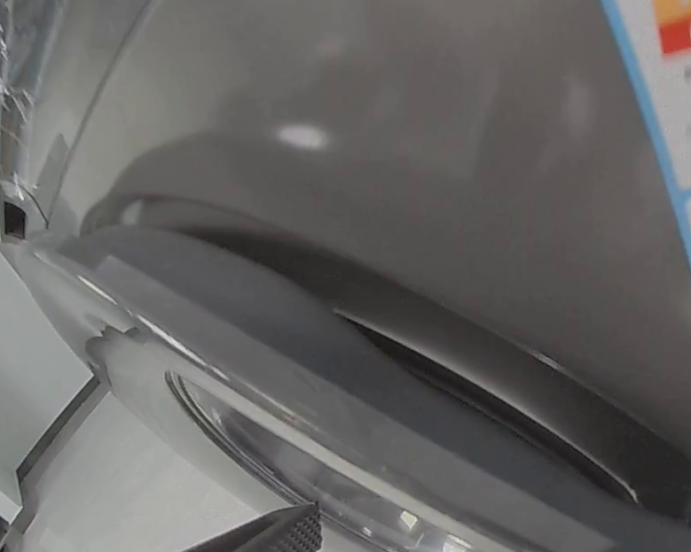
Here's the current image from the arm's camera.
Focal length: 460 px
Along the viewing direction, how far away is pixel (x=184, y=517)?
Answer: 139.5 centimeters
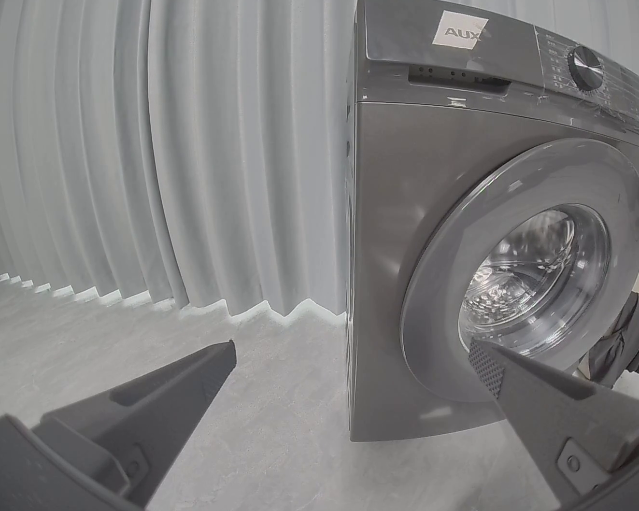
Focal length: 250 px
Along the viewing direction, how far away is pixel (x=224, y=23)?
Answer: 55.8 centimeters
